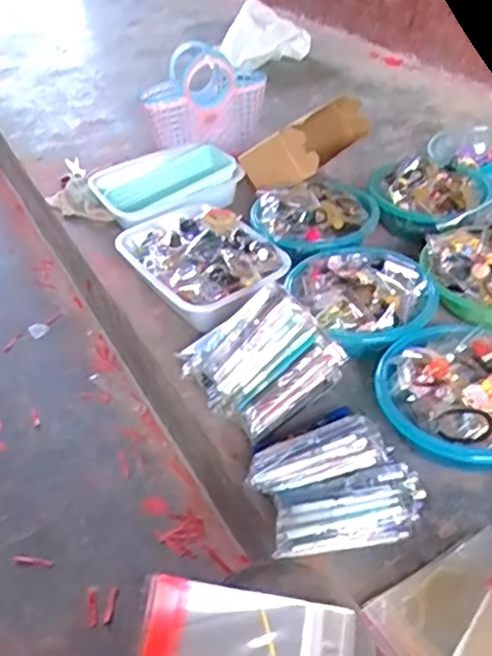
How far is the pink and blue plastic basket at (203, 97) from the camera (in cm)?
135.1
